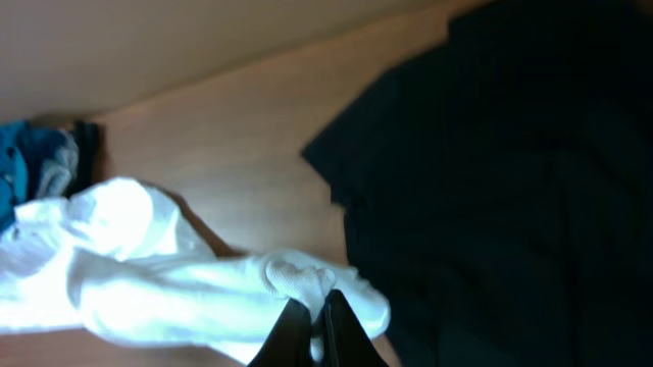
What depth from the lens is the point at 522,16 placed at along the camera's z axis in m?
0.397

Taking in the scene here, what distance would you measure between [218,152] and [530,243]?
0.448 m

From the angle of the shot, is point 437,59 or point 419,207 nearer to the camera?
point 419,207

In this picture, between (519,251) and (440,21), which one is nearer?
(519,251)

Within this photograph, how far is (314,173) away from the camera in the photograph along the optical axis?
467 mm

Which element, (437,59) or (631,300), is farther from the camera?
(437,59)

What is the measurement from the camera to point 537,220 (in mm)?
349

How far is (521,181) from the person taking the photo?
0.362 meters

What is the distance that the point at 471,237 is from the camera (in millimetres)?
369

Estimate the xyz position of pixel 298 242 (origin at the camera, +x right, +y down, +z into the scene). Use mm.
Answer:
(-34, 81, 450)

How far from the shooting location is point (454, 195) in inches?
15.17

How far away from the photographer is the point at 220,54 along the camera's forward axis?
538mm

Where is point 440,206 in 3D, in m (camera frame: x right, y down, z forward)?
(0.137, 0.028, 0.388)

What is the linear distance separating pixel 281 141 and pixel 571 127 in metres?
0.363

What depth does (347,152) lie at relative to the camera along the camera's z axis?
446 millimetres

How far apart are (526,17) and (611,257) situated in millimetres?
285

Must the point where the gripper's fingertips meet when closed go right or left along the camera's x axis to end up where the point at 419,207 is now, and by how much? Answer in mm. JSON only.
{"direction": "right", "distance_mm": 116}

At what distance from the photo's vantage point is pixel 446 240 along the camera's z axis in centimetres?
37.8

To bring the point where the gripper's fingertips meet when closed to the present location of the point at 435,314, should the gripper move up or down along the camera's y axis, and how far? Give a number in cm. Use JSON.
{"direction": "down", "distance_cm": 11.0}

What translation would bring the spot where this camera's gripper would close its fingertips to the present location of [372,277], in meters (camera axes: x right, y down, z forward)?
(0.060, 0.080, 0.304)

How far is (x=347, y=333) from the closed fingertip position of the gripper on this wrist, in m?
0.030

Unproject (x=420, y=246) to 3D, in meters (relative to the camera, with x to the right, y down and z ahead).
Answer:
(0.114, 0.074, 0.386)

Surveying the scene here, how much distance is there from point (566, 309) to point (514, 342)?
0.060 meters

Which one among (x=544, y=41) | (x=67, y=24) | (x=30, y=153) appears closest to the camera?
(x=544, y=41)

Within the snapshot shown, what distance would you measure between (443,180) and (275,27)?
327mm

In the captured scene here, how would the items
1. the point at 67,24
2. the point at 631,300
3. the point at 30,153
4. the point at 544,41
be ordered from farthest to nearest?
the point at 30,153, the point at 67,24, the point at 544,41, the point at 631,300

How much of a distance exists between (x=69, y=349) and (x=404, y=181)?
0.612 m
